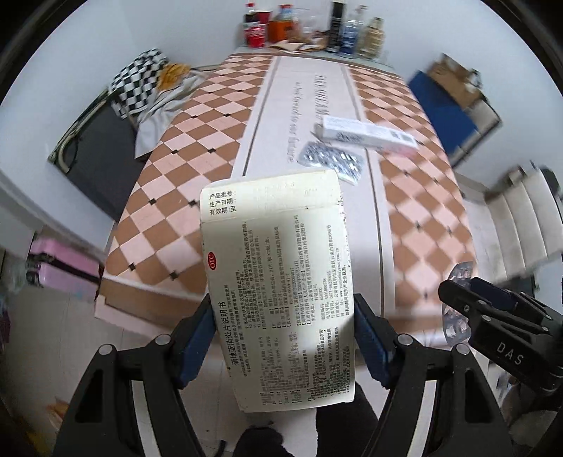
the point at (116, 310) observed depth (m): 0.270
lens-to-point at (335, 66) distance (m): 0.629
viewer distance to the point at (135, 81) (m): 0.623
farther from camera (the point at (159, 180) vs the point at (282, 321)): point at (159, 180)
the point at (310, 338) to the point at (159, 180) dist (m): 0.401
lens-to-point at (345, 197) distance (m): 0.360
